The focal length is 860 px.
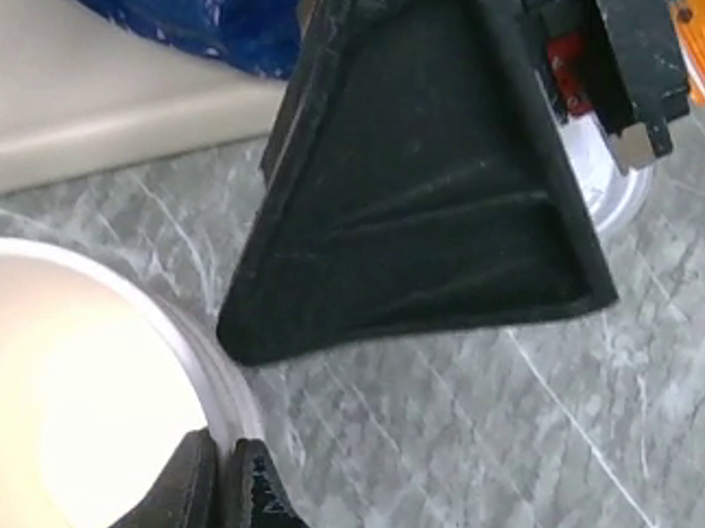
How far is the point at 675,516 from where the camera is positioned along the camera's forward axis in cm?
38.2

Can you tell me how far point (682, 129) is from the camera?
43.8 cm

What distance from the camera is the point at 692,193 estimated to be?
16.91 inches

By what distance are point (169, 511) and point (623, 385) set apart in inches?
12.90

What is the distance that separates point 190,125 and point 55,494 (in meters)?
0.21

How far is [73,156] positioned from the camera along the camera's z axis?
1.161 ft

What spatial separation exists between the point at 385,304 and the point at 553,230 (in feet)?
0.12

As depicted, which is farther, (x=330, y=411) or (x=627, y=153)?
(x=330, y=411)

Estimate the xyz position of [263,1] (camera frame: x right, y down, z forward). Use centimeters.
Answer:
(-3.6, -10.3, 34.7)

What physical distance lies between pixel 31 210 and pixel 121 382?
0.632ft

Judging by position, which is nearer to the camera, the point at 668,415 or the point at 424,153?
the point at 424,153

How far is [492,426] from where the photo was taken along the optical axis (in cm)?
37.7

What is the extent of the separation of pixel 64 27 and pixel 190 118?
0.07m

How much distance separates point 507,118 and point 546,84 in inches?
0.61

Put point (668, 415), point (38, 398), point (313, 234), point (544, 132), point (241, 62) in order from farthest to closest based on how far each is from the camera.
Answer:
point (668, 415) → point (241, 62) → point (38, 398) → point (313, 234) → point (544, 132)

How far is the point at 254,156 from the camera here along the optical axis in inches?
15.38

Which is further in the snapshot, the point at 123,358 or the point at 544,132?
the point at 123,358

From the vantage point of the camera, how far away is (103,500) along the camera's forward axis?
0.649 feet

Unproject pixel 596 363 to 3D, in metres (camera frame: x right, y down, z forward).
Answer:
(0.110, 0.046, 0.395)

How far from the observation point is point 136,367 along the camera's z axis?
0.20 m

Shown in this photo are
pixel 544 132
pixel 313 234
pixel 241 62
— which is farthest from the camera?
pixel 241 62

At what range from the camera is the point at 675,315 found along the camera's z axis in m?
0.41

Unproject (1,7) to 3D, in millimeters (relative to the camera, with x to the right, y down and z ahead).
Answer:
(-148, -108, 357)
